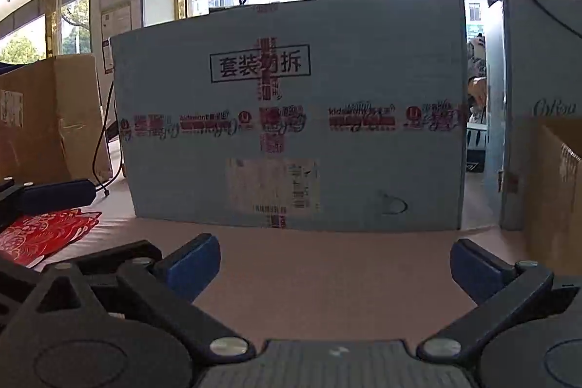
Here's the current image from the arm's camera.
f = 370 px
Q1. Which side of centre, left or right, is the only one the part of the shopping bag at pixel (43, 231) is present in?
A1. Left

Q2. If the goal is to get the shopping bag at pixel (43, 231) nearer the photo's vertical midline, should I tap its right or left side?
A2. Left

